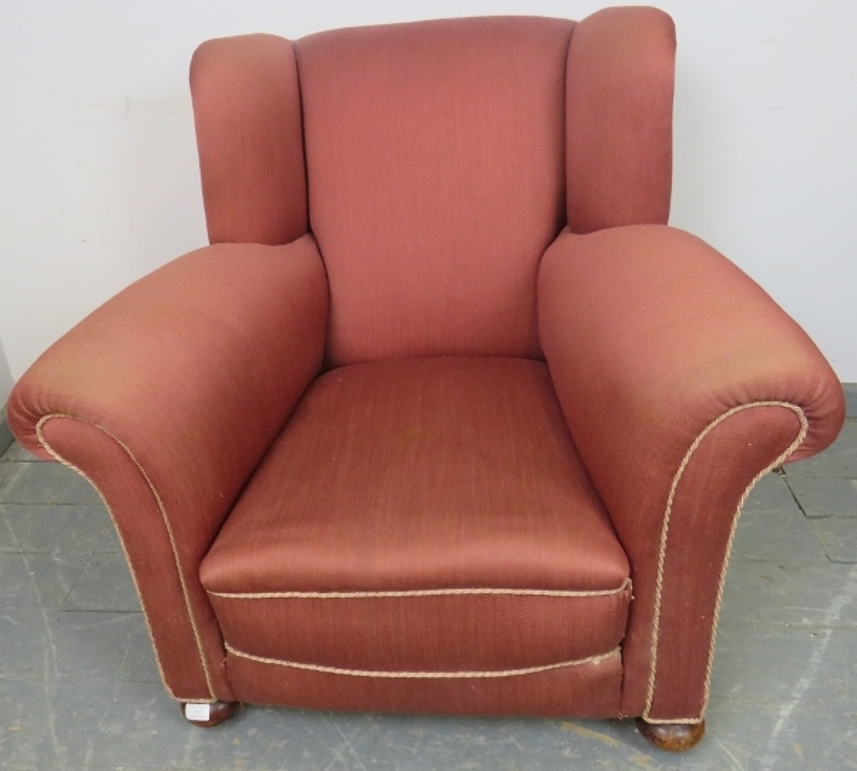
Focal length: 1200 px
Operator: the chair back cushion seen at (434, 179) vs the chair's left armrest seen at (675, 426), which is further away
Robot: The chair back cushion
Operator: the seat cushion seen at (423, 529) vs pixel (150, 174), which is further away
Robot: Pixel (150, 174)
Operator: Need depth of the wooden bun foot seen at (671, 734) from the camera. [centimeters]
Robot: About 162.4 cm
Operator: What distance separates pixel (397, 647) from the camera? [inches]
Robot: About 60.4 in
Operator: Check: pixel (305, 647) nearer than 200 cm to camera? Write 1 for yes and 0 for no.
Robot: 1
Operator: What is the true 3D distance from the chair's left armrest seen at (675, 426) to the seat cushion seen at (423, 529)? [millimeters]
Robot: About 340 mm
